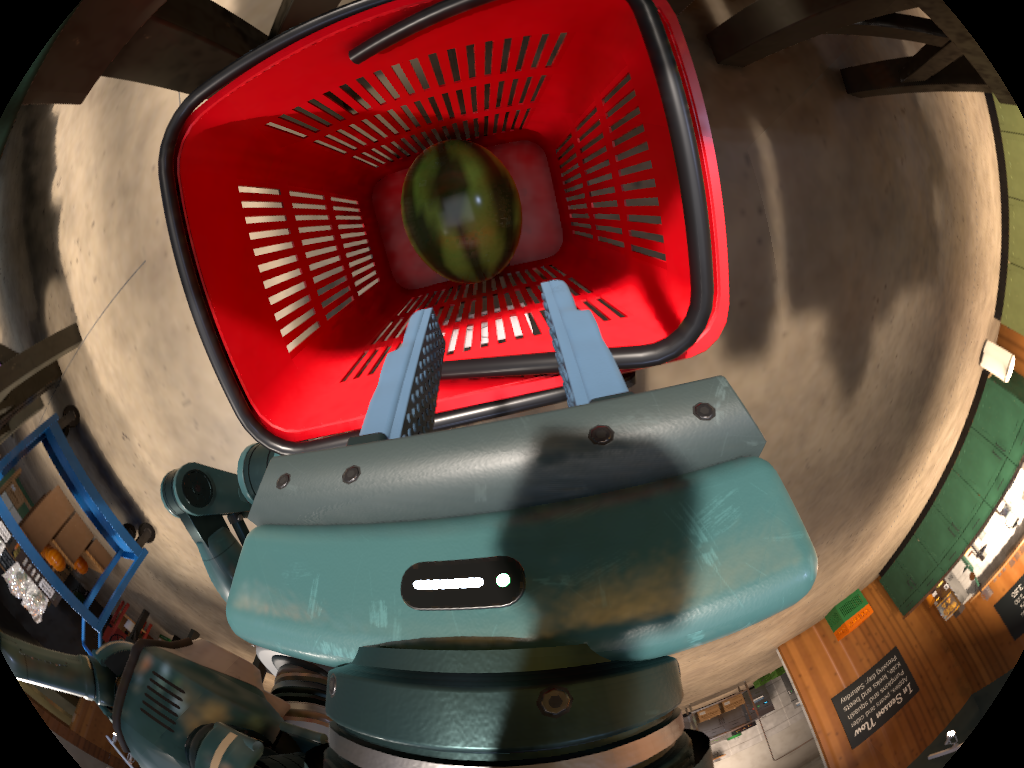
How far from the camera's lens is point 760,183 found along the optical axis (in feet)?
1.98

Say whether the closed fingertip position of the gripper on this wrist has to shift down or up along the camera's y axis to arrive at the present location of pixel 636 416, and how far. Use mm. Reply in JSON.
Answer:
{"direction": "down", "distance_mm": 37}

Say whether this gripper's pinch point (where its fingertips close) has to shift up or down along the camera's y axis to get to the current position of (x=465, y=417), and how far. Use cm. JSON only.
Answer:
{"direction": "down", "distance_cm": 6.0}

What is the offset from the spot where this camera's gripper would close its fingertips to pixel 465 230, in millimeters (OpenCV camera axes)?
(-58, -192, 320)

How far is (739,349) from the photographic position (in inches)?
31.35

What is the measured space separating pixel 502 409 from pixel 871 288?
54.28 inches

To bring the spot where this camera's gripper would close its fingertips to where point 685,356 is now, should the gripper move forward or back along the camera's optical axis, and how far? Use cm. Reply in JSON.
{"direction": "forward", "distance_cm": 14.2}

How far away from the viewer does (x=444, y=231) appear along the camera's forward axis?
470 mm

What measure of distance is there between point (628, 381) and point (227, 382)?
1.262 ft

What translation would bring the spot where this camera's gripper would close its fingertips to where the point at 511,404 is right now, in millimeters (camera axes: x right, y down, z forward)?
(9, 49, 155)

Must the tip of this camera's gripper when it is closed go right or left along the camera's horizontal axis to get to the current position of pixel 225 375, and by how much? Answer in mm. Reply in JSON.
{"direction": "left", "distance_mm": 271}

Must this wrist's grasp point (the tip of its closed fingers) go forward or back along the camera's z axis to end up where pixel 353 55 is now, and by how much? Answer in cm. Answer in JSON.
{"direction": "forward", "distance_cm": 3.1}

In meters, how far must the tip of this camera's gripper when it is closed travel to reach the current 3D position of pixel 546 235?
0.59

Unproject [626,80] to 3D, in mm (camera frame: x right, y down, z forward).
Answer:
(243, -644, 511)

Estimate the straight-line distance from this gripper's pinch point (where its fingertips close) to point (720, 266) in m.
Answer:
0.23

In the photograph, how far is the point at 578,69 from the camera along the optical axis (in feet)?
0.97

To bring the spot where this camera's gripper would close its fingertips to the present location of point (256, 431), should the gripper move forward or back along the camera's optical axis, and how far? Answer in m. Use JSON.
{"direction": "forward", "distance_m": 0.138}

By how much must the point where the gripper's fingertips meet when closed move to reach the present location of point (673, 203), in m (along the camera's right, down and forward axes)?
(0.168, -0.146, 0.135)

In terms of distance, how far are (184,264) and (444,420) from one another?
0.30 meters

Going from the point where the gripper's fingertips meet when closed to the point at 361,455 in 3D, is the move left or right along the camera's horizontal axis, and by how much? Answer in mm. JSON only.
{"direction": "left", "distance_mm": 23}
